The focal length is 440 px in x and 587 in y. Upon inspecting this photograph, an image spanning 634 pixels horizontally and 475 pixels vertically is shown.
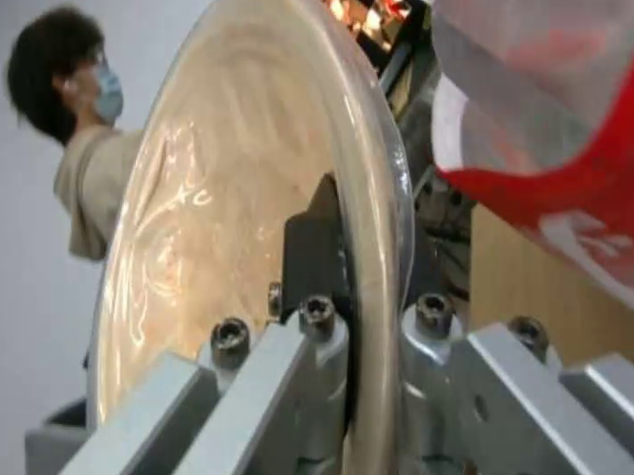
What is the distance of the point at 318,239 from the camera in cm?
12.1

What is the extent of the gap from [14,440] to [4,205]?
3.448 feet

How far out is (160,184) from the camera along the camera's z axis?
0.22 metres

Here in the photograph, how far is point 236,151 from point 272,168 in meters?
0.02

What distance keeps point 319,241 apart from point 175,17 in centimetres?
365.9

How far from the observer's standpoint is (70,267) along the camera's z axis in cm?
257.7

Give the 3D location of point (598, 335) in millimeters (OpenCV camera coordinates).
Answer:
(335, 87, 521)

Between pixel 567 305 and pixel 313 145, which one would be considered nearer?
pixel 313 145

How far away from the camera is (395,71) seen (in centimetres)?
158.9

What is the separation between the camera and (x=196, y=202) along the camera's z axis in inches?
8.35

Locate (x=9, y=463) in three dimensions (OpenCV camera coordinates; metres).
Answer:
(-1.632, 0.899, 2.258)

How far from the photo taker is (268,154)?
0.19 metres

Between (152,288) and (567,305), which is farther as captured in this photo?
(567,305)

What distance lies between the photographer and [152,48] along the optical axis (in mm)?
3221

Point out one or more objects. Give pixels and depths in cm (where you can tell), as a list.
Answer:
- bowl (236, 181): 20.1 cm
- takeout bag (591, 91)

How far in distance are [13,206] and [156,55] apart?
50.19 inches

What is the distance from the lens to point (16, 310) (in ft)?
8.03
